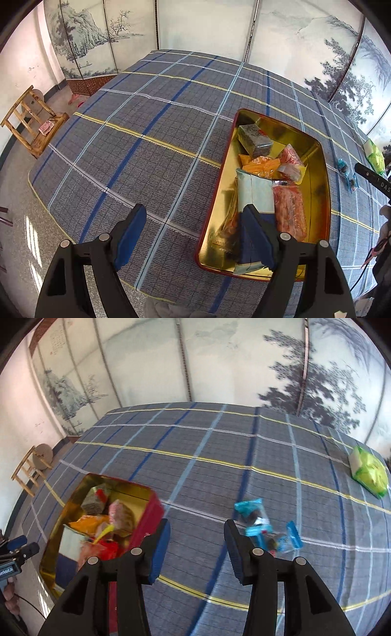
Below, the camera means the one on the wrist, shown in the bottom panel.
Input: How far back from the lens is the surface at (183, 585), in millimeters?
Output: 159
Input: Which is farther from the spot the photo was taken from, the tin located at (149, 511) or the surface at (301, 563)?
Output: tin located at (149, 511)
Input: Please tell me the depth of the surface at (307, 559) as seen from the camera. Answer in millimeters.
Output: 149
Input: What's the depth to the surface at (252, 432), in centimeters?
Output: 32.9
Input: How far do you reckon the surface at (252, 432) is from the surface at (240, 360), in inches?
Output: 14.1
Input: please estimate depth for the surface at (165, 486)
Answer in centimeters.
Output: 26.1
